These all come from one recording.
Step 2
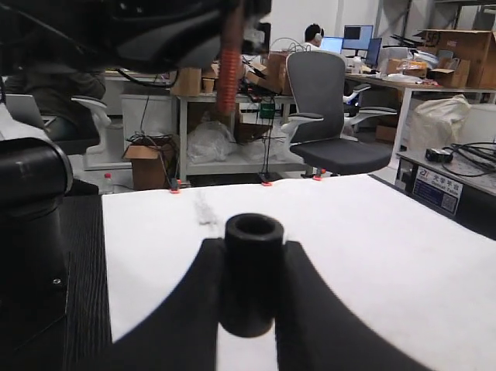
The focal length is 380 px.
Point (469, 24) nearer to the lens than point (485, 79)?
No
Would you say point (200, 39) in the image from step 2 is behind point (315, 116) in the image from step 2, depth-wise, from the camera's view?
No
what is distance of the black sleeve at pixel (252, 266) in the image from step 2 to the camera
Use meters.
It's about 0.11m away.
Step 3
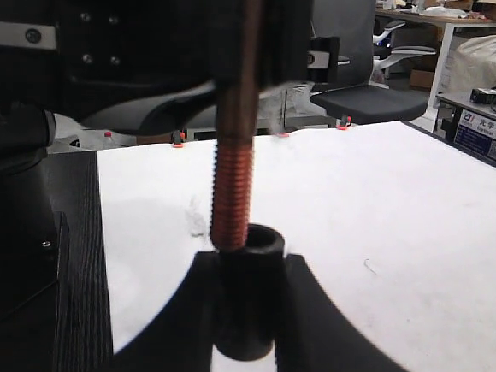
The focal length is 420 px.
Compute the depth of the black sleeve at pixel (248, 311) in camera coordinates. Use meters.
Estimated at 0.11m.
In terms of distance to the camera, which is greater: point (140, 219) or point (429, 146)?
Point (429, 146) sits farther back.
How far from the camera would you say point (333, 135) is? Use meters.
Roughly 0.77m from the viewpoint.
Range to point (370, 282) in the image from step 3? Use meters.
That's 0.40m.
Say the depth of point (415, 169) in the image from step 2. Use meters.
It's about 0.86m away.
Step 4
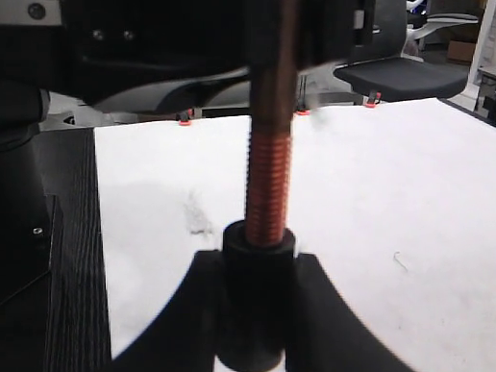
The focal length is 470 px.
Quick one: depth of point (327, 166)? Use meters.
The depth is 0.59m.
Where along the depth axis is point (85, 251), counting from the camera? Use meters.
Looks like 0.43m.
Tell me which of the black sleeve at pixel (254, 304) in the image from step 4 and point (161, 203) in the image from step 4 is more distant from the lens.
I'd go with point (161, 203) in the image from step 4.
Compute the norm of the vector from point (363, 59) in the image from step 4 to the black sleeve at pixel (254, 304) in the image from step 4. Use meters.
Somewhere around 2.29m.
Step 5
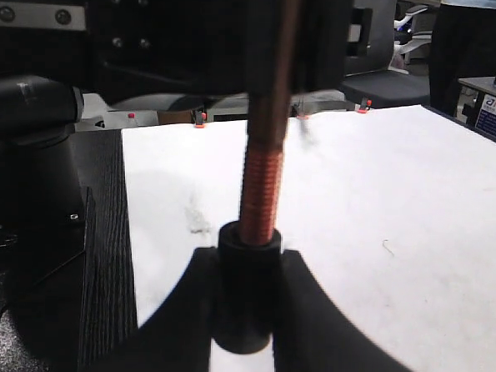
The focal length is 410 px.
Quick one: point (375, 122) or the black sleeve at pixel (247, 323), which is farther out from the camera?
Point (375, 122) is farther.
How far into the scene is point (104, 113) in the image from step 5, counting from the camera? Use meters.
About 2.52m.
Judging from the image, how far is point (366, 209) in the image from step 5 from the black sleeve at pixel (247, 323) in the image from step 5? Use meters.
Just about 0.40m.
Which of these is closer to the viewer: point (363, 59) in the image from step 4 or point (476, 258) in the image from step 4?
That would be point (476, 258) in the image from step 4.
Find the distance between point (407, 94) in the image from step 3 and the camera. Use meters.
About 2.24m from the camera.
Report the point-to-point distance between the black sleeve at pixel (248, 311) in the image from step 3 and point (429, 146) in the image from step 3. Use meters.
Just about 0.71m.
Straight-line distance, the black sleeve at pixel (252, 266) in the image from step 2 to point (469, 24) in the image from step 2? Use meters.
Straight line: 4.92m.
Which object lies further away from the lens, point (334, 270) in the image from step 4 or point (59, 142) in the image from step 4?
Point (59, 142) in the image from step 4.
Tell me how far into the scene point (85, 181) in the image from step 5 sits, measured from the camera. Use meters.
Its depth is about 0.52m.
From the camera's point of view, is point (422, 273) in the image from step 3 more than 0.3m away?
Yes
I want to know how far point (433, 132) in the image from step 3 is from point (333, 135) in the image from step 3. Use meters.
Looks like 0.26m.
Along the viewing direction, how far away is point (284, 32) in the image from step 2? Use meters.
Point (284, 32) in the image from step 2 sits about 3.80m away.
